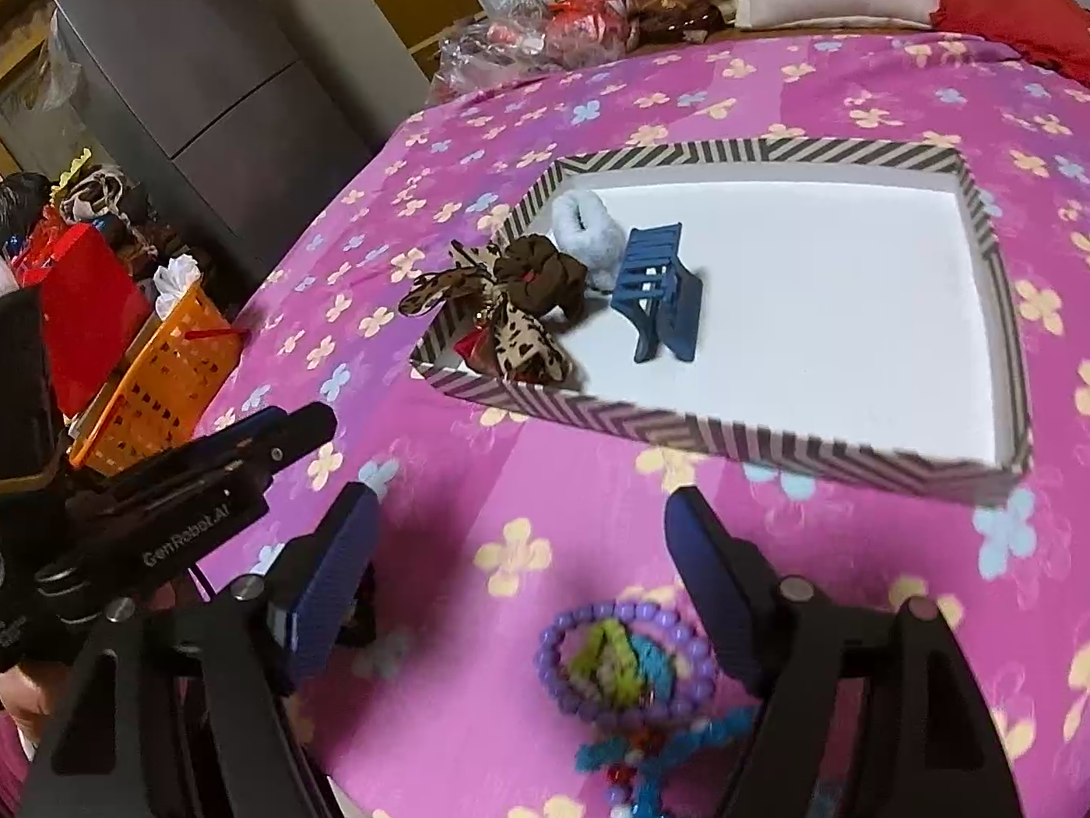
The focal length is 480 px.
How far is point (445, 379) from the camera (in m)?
0.29
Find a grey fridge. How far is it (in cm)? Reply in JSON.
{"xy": [195, 90], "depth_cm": 92.6}
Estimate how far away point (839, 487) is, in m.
0.16
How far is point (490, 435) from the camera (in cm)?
27.7
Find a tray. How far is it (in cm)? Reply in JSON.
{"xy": [860, 350], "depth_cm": 19.1}
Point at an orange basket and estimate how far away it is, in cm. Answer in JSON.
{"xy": [173, 379], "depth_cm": 48.9}
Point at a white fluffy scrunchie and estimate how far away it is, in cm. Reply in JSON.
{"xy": [584, 231], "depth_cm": 27.7}
